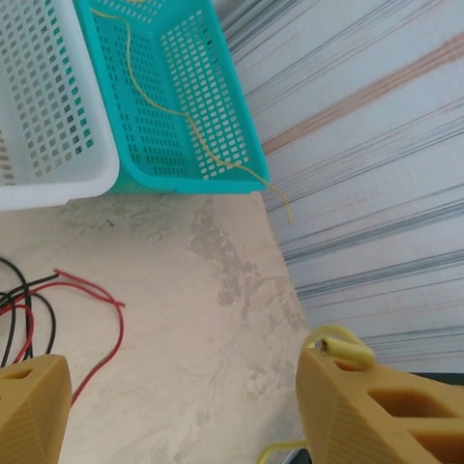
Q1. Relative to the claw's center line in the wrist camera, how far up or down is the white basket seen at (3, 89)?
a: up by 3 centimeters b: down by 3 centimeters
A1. a

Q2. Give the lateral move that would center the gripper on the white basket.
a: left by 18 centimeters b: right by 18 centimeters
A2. a

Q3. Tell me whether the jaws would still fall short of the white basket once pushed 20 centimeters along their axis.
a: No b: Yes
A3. b

